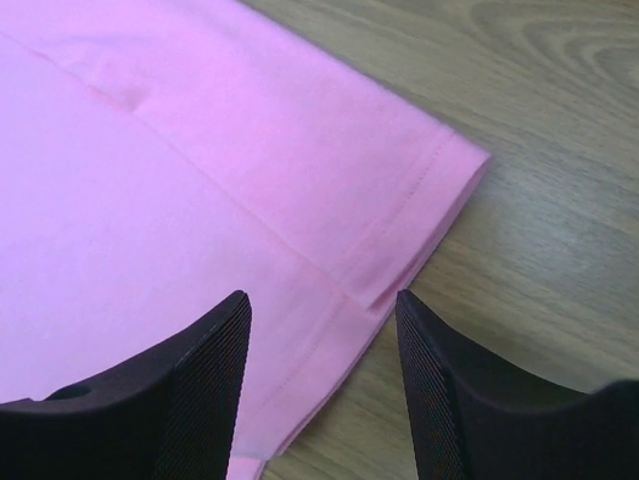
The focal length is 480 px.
- point (136, 246) range from camera: 23.7 centimetres
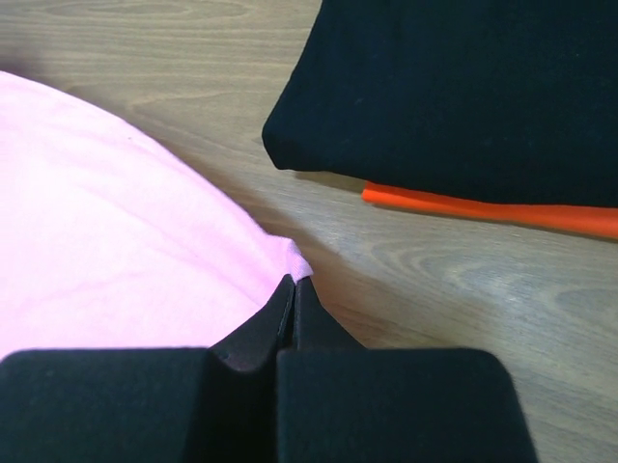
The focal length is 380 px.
- point (103, 313) range from camera: 28.2 centimetres
